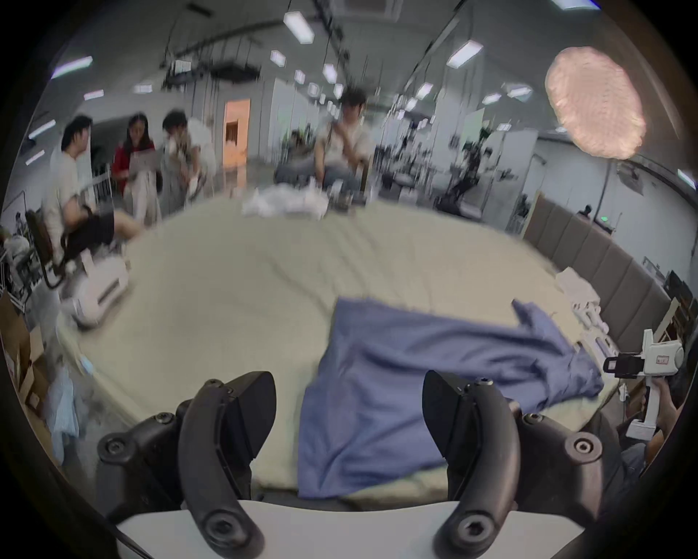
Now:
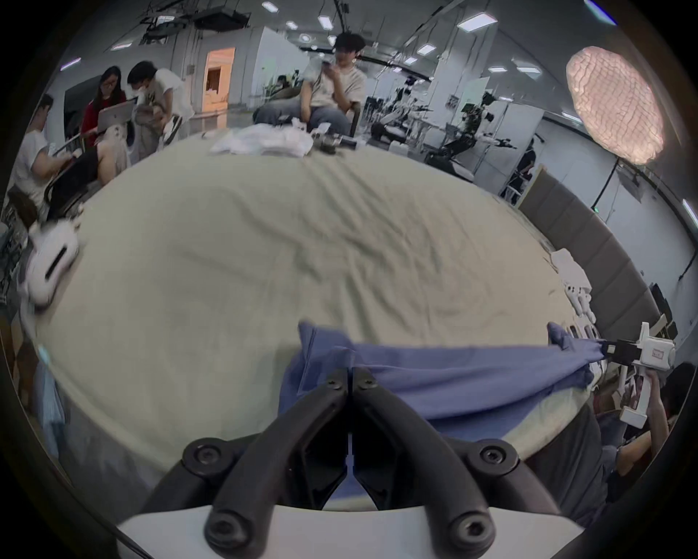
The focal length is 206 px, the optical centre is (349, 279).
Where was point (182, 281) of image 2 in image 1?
[228, 321]
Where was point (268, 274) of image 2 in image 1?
[298, 318]
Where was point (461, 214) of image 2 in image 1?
[463, 256]
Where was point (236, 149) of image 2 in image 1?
[263, 212]
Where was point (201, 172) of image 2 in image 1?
[234, 231]
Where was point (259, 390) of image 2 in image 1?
[291, 401]
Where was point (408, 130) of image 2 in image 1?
[416, 177]
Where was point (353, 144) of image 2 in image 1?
[363, 202]
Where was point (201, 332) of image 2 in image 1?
[246, 359]
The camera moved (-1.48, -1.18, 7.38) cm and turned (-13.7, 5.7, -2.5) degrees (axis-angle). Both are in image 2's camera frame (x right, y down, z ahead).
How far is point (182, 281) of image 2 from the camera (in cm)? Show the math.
Match in image 1: (228, 321)
Lens distortion: too large to triangulate
Depth ≈ 20.2 cm
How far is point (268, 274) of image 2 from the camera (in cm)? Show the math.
Match in image 1: (298, 318)
Lens distortion: small
Without the rotation = (298, 318) rotated by (13.7, -5.7, 2.5) degrees = (276, 266)
Shift in x = 276 - 268 = 8 px, too small to triangulate
Depth ≈ 24.4 cm
